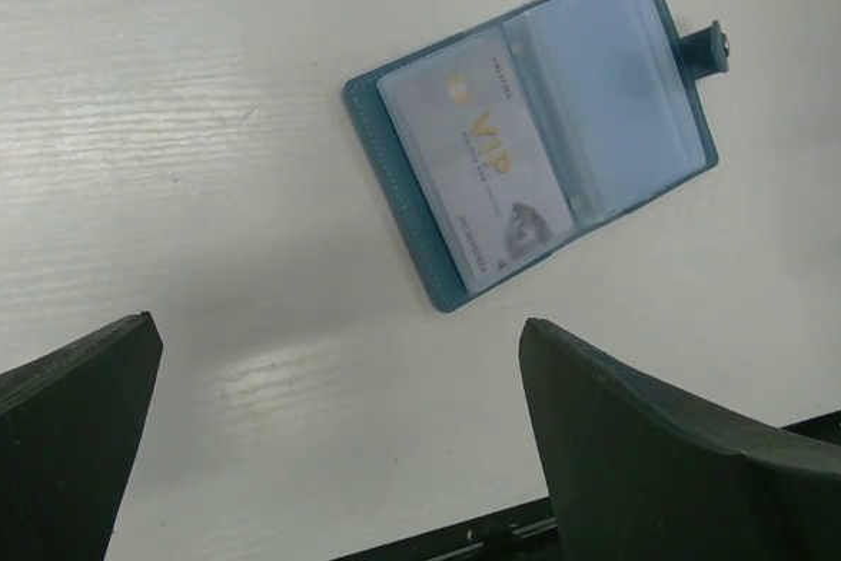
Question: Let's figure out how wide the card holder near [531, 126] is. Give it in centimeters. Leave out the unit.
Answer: 10.0

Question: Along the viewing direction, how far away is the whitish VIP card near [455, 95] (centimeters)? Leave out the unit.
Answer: 25.4

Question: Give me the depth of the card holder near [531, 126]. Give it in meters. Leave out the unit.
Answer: 0.265

